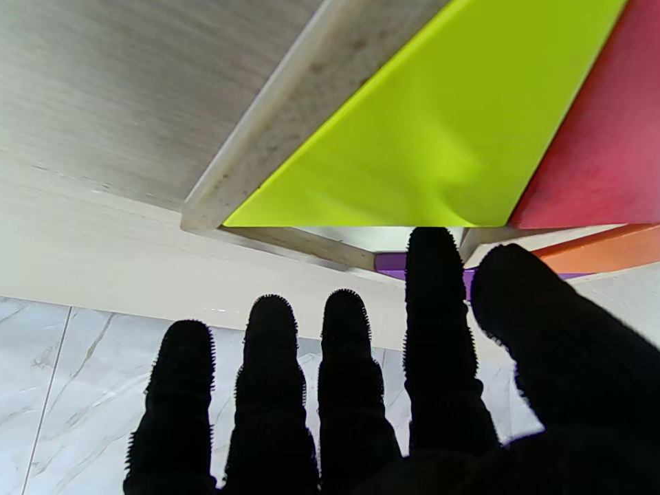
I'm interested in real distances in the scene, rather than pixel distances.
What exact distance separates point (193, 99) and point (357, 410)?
0.095 m

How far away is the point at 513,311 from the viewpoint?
0.230 feet

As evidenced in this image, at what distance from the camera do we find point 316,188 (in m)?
0.095

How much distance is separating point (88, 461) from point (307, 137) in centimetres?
46.2

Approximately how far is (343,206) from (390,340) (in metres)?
0.397

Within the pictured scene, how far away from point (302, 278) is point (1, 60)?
166 millimetres

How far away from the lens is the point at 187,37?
75 millimetres

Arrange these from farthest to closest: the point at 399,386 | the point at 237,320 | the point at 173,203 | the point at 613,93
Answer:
1. the point at 399,386
2. the point at 237,320
3. the point at 173,203
4. the point at 613,93

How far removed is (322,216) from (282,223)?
0.051ft

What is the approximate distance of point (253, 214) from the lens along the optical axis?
0.389 ft

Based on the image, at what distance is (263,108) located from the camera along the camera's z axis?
8.0 cm

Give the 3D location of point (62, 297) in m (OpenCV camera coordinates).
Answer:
(-0.217, 0.041, 0.323)

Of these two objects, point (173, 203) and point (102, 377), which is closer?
point (173, 203)

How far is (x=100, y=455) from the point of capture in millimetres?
400

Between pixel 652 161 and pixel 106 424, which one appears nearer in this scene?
pixel 652 161

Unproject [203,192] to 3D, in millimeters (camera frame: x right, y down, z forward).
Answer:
(-37, -16, 114)

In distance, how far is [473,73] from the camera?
5.7 cm

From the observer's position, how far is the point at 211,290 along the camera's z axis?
0.901 ft

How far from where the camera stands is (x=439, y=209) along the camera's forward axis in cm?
9.6

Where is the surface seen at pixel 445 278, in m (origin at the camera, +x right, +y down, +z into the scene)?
(0.034, 0.009, 0.107)

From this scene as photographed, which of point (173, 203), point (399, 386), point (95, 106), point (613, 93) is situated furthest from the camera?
point (399, 386)

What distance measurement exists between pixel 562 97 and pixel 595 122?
0.012m

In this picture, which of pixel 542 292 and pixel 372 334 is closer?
pixel 542 292
